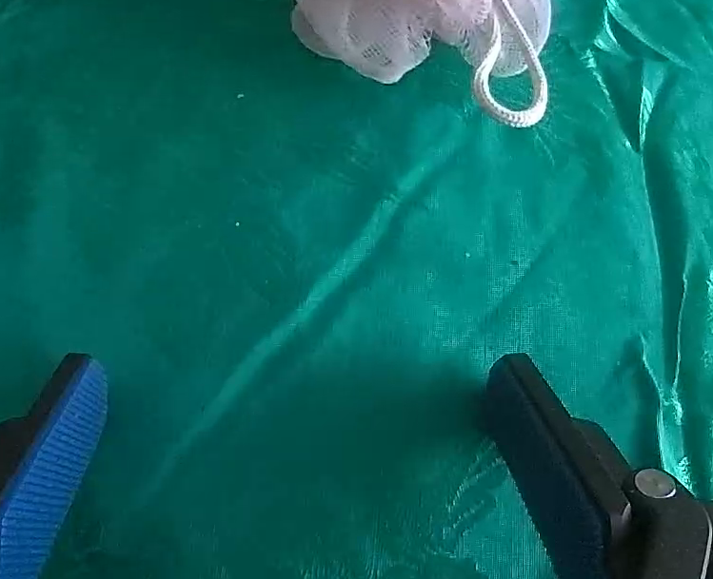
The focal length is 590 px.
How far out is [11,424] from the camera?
8.2cm

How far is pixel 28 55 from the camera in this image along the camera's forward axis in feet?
0.558

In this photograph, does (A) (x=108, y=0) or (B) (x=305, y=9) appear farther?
(A) (x=108, y=0)

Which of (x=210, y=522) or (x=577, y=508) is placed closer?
(x=577, y=508)

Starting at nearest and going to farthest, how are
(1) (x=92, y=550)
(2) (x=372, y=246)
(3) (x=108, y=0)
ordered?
(1) (x=92, y=550) < (2) (x=372, y=246) < (3) (x=108, y=0)

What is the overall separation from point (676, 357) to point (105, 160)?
158 millimetres

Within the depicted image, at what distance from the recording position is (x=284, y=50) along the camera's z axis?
0.578ft

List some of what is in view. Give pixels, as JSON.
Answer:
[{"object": "white cord", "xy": [510, 82]}]

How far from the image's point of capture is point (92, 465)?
10.8cm

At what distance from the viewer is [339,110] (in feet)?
0.535

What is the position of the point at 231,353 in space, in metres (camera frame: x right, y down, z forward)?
(-0.026, 0.014, 0.124)

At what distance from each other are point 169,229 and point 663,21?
214 millimetres

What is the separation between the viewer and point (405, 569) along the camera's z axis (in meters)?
0.104

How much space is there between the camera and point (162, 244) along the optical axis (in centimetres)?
13.6

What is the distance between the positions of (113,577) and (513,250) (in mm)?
116

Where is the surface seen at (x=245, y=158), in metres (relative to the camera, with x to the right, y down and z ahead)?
(-0.029, -0.035, 0.152)

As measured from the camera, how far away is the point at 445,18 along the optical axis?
0.448ft

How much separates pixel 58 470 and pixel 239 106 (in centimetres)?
11.4
